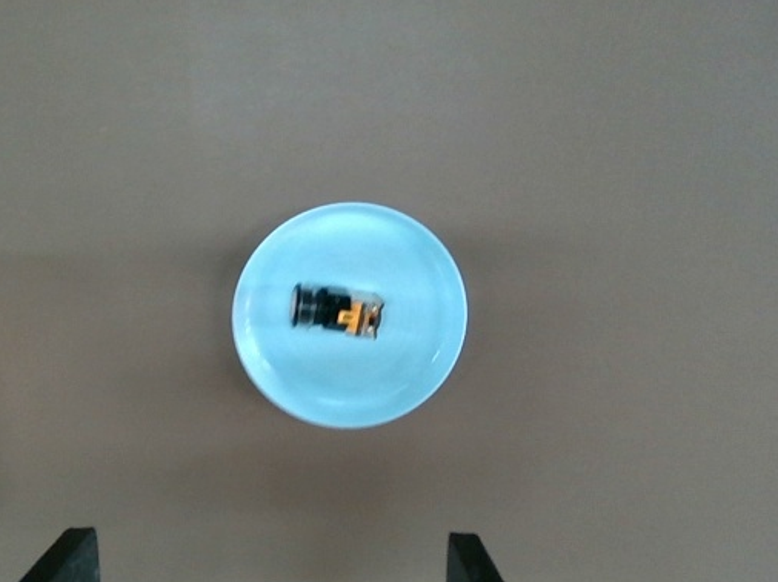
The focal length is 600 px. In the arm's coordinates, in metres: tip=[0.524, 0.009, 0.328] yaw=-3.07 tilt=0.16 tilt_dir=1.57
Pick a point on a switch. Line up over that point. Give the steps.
Switch: at (337, 314)
Spot straight below the gripper: (303, 303)
Offset right in the image ~ 0.025 m
Offset up in the image ~ -0.009 m
Image right, in the arm's axes = (cos(yaw), sin(yaw)) = (cos(-3.07), sin(-3.07)) = (-0.997, -0.072)
Image up, in the arm's axes = (-sin(yaw), cos(yaw)) = (0.072, -0.997)
Move = offset right * image right + offset up * image up = 0.025 * (-0.997, -0.072) + (-0.009) * (0.072, -0.997) = (-0.026, 0.007) m
Target = tip + move = (0.524, 0.009) + (-0.026, 0.007) = (0.498, 0.016) m
Length of the move = sqrt((-0.026)**2 + 0.007**2) = 0.027 m
Lined up before moving (within 0.02 m)? 0.027 >= 0.02, so no
